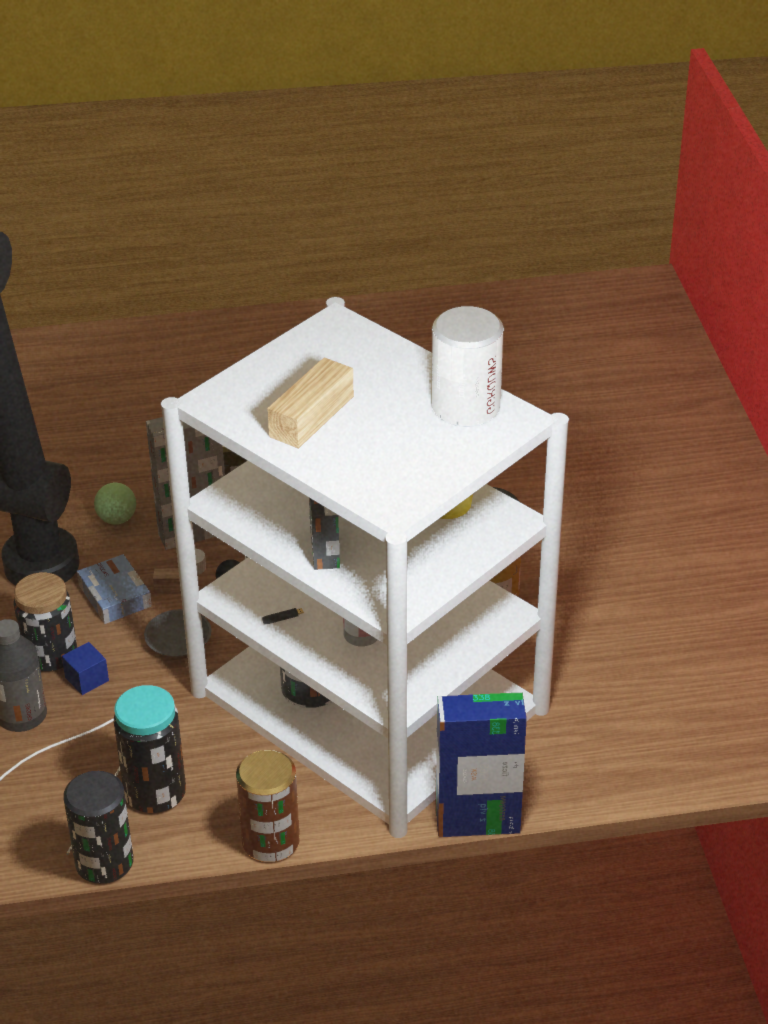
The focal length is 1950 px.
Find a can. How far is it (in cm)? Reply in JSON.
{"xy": [98, 826], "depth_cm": 212.1}
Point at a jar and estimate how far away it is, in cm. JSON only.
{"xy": [149, 749], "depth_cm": 219.0}
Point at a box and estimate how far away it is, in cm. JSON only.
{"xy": [480, 764], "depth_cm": 215.8}
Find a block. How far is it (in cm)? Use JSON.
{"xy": [166, 581], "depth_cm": 253.7}
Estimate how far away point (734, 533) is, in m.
2.631
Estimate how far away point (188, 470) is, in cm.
254.6
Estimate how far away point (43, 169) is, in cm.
508.4
